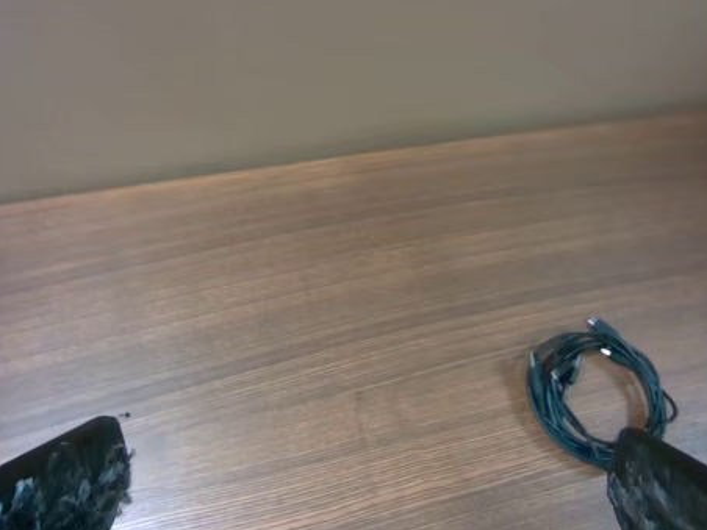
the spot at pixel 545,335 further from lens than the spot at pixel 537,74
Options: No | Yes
No
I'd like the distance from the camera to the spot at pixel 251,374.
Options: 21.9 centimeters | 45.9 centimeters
45.9 centimeters
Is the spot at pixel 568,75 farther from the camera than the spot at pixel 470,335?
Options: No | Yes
Yes
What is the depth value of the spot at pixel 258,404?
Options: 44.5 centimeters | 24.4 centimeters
44.5 centimeters
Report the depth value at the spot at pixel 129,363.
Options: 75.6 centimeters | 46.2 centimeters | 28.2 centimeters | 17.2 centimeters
46.2 centimeters
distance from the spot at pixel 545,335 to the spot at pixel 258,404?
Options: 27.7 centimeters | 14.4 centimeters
27.7 centimeters
